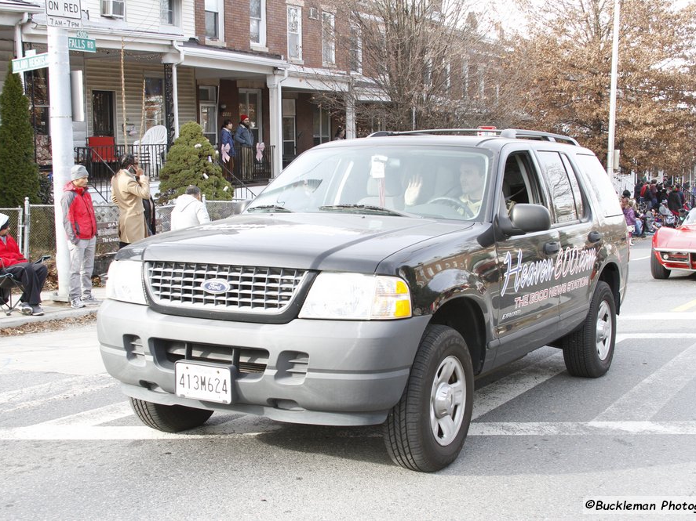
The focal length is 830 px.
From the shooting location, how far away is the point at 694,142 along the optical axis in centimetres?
3157

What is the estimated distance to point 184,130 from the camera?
62.2 feet

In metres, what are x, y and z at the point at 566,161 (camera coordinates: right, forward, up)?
(1.78, 6.78, 0.81)

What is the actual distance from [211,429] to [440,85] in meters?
16.7

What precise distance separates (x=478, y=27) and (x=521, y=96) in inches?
158

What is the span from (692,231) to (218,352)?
12.7 m

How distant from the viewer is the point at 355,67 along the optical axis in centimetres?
2164

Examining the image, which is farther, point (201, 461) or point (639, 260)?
point (639, 260)

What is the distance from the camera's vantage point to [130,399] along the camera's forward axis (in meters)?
5.22

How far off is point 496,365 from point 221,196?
14.0m

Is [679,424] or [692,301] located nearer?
[679,424]

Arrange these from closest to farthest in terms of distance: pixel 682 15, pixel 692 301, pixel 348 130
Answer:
1. pixel 692 301
2. pixel 348 130
3. pixel 682 15

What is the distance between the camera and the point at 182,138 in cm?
1872

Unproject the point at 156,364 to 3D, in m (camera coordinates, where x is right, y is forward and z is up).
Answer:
(-1.03, 4.46, -0.56)

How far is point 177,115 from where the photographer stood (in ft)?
74.0

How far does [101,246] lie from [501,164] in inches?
384

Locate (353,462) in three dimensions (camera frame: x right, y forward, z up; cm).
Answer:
(3, 479, -117)

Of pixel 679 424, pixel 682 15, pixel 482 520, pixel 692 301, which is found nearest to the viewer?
pixel 482 520

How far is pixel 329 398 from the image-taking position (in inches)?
162

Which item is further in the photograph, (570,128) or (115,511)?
(570,128)

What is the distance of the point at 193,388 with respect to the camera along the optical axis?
4346mm

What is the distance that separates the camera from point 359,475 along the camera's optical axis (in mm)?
4562

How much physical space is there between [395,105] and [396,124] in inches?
20.8
